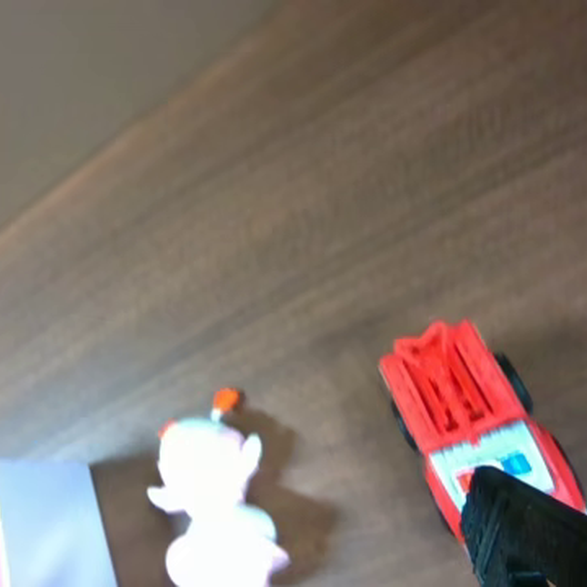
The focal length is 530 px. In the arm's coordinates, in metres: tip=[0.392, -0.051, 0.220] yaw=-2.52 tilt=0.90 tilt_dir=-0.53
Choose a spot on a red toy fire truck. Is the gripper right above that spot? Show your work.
Red toy fire truck: at (460, 405)
Where the gripper would land: (411, 492)
Offset right in the picture ≈ 0.034 m
Offset up in the picture ≈ 0.034 m
Picture right, in the arm's axes = (cos(yaw), sin(yaw)) = (cos(-2.52), sin(-2.52)) = (-0.813, -0.582)
Picture up, in the arm's axes = (-sin(yaw), cos(yaw)) = (0.582, -0.813)
Move = offset right × picture right + offset up × picture up = 0.034 × (-0.813, -0.582) + 0.034 × (0.582, -0.813) = (-0.008, -0.047) m
Target = tip + move = (0.392, -0.051) + (-0.008, -0.047) = (0.384, -0.098) m
Length of the move = √((-0.008)² + (-0.047)²) = 0.048 m
Lined up (within 0.02 m)? 0.048 ≥ 0.02, so no
